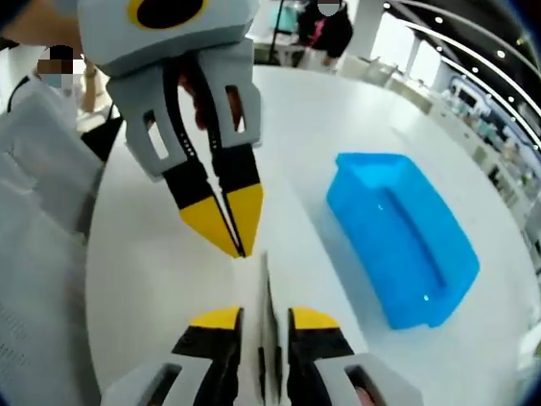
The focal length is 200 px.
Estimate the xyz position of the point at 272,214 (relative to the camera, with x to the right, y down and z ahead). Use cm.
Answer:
(0.2, 1.1, 19.2)

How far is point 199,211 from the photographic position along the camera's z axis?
0.11 meters

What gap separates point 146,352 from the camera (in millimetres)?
95

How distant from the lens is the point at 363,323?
0.13 metres

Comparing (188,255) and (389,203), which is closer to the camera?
(188,255)

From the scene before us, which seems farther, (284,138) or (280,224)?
(284,138)

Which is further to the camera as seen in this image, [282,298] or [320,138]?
[320,138]

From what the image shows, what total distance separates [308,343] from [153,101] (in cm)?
13.7

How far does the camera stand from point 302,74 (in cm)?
59.0

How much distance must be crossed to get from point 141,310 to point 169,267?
0.143 ft

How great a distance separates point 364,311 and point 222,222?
0.14 metres

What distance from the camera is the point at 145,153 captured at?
0.309 ft

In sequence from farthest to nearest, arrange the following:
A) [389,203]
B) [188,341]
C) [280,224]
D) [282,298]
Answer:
[389,203]
[280,224]
[282,298]
[188,341]

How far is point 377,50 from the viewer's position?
9.124 ft

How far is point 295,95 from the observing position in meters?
0.42

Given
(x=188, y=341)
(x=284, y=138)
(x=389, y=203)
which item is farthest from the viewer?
(x=284, y=138)

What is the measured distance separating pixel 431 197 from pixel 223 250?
0.22m

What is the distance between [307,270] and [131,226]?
16.5 cm

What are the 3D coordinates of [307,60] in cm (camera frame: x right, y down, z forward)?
(37.9, -141.5, 164.3)

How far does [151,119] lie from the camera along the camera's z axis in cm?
9.4

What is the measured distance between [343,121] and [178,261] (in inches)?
14.70

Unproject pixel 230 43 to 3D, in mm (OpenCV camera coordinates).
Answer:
(-20, -83, 80)

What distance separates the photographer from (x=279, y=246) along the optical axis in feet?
0.56
